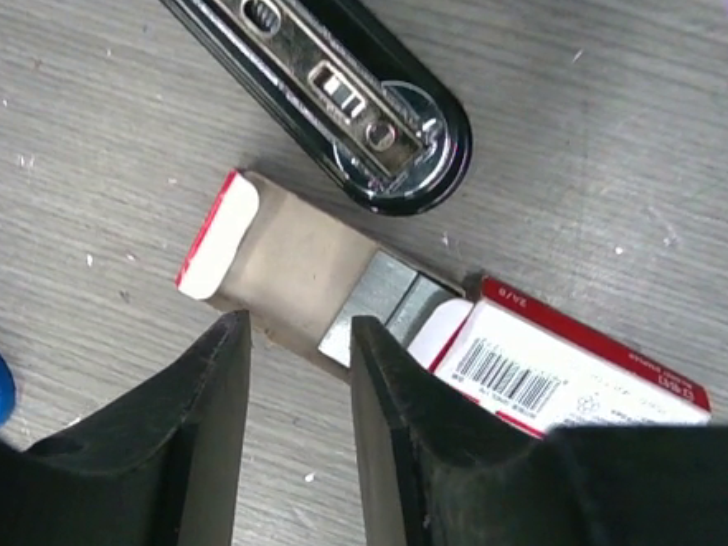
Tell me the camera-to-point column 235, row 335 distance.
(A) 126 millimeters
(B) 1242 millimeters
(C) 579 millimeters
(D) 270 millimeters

(A) 126 millimeters

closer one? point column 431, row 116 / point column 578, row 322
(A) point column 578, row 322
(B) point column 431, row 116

(B) point column 431, row 116

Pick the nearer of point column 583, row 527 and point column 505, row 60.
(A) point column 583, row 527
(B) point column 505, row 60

(A) point column 583, row 527

